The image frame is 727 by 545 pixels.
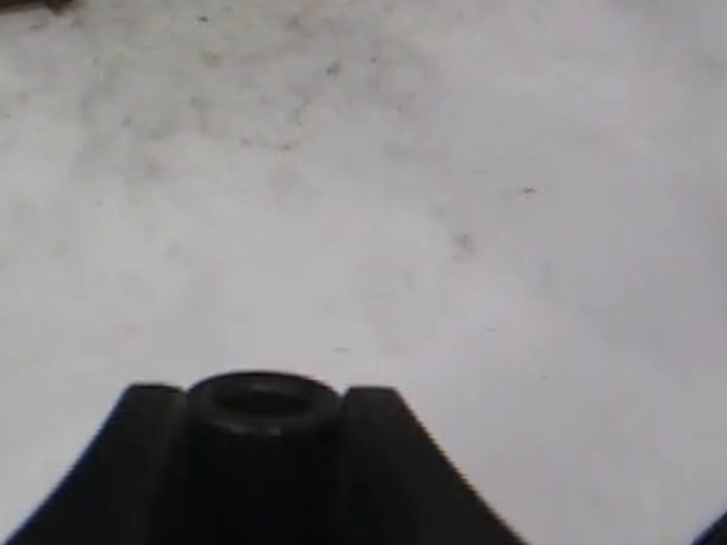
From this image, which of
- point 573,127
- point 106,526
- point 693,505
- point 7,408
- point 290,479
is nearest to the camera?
point 106,526

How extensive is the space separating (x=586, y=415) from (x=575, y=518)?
35 mm

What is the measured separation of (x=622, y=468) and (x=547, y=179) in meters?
0.109

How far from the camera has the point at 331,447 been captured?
11.0 cm

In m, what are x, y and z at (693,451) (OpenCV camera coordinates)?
(0.107, 0.058, 0.372)

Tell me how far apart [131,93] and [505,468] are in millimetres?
182

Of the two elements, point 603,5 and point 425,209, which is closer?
point 425,209

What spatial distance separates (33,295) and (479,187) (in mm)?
166

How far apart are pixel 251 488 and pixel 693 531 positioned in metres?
0.283

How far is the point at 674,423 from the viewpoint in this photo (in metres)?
0.375

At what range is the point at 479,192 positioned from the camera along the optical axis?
397 millimetres

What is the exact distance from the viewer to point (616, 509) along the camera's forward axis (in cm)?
35.6

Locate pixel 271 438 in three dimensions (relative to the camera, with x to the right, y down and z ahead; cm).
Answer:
(-0.9, 1.6, 10.6)

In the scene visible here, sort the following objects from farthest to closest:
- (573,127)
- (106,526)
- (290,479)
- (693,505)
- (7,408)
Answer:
(573,127), (693,505), (7,408), (290,479), (106,526)

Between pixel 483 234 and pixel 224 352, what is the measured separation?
0.107 m

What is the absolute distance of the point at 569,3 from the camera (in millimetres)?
452

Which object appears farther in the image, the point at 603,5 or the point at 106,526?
the point at 603,5

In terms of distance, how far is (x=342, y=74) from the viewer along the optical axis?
1.329ft

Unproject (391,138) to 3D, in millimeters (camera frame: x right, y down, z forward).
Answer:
(11, -50, 398)

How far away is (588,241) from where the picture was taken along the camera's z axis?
0.399 metres

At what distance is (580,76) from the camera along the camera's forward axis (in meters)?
0.435

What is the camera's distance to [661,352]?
1.267 feet

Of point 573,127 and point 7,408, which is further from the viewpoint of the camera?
point 573,127
